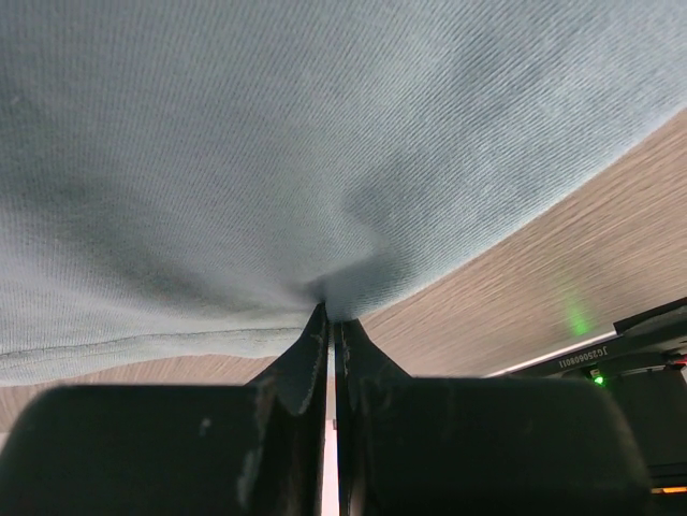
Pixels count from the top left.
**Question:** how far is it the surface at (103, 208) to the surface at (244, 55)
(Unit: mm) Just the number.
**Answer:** 49

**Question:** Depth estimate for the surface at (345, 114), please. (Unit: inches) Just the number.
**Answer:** 3.0

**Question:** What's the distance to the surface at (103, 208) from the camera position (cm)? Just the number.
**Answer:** 9.1

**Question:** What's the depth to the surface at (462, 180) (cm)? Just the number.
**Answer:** 9.2

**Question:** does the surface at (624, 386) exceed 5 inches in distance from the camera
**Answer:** yep

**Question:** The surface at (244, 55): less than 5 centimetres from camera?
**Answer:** nope

